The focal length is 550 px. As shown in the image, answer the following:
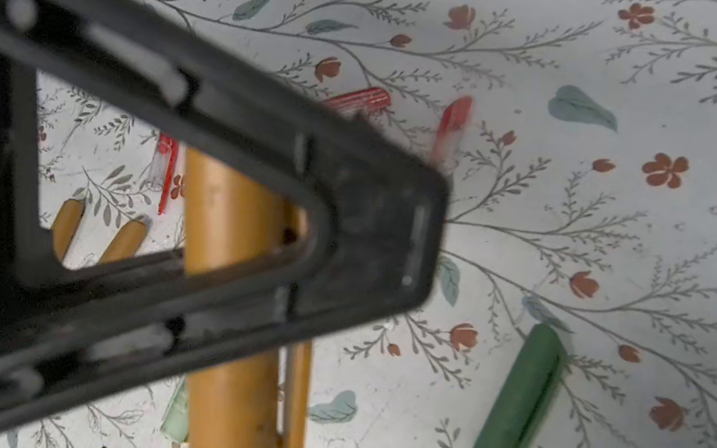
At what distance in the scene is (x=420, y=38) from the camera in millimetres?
334

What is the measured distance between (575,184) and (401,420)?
0.129 metres

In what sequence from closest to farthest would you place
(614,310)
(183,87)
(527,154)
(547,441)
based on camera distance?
(183,87) < (547,441) < (614,310) < (527,154)

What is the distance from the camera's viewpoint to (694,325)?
249mm

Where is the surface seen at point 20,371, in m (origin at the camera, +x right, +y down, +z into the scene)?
(-0.038, 0.015, 0.054)

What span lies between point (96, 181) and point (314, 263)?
0.313m

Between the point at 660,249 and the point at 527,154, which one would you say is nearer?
the point at 660,249

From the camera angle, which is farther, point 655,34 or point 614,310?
point 655,34

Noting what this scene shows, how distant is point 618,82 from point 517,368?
142mm

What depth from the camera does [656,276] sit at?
259 mm

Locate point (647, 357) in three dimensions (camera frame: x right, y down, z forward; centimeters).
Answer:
(11.2, 5.2, 24.5)

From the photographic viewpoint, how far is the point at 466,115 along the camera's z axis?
307 mm

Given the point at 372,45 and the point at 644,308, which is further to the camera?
the point at 372,45

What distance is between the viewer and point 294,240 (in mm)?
66

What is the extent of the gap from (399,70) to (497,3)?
0.060m

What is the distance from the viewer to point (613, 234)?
10.63 inches

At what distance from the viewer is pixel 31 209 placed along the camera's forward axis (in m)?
0.082

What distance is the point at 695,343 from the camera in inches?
9.69

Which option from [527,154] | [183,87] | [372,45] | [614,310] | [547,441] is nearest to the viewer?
[183,87]

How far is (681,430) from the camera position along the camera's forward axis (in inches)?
9.15

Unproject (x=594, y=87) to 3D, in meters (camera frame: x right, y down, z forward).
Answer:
(0.107, -0.058, 0.303)

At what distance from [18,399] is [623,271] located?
0.255 meters

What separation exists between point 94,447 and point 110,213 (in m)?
0.131
